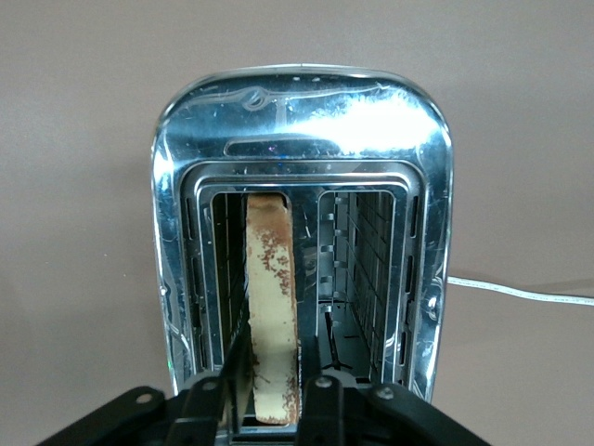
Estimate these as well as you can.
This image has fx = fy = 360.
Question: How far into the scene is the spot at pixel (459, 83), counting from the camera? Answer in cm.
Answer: 32.8 cm

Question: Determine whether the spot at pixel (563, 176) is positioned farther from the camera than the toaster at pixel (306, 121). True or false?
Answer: True

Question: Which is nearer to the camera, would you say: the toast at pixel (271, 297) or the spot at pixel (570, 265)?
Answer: The toast at pixel (271, 297)

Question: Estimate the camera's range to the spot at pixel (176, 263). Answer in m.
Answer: 0.180 m

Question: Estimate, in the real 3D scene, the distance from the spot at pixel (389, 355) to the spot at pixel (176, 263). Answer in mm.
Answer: 129 mm

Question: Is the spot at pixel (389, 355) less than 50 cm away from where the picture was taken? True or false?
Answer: True

